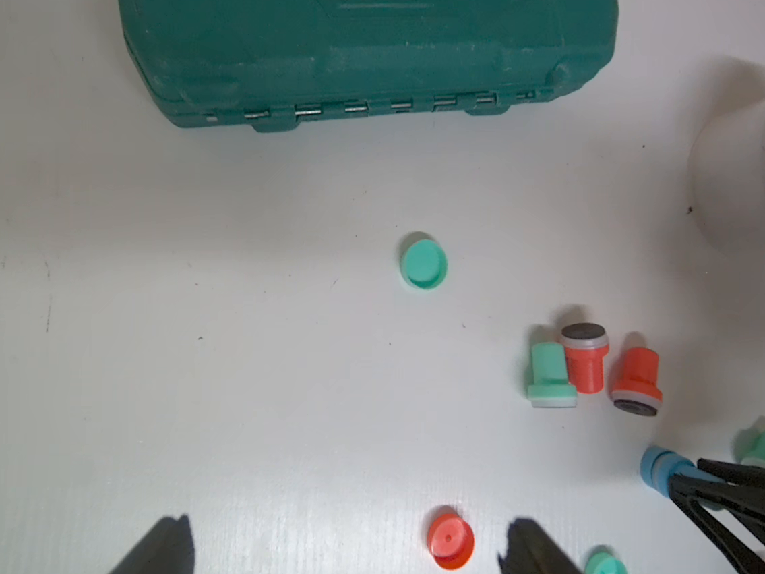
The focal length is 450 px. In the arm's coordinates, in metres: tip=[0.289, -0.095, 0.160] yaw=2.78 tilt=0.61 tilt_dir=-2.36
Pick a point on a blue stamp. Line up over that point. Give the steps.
Blue stamp: at (658, 469)
Spot straight below the gripper: (269, 413)
Offset right in the image ≈ 0.240 m
Offset up in the image ≈ -0.042 m
Image right, in the arm's axes = (cos(yaw), sin(yaw)) = (cos(2.78), sin(2.78)) = (-0.935, 0.354)
Image up, in the arm's axes = (-sin(yaw), cos(yaw)) = (-0.354, -0.935)
Move = offset right * image right + offset up * image up = 0.240 * (-0.935, 0.354) + (-0.042) * (-0.354, -0.935) = (-0.210, 0.124) m
Goal = tip + move = (0.289, -0.095) + (-0.210, 0.124) = (0.079, 0.029) m
Length of the move = sqrt((-0.210)^2 + 0.124^2) = 0.244 m
Lined up before moving (within 0.02 m)? 0.244 >= 0.02, so no
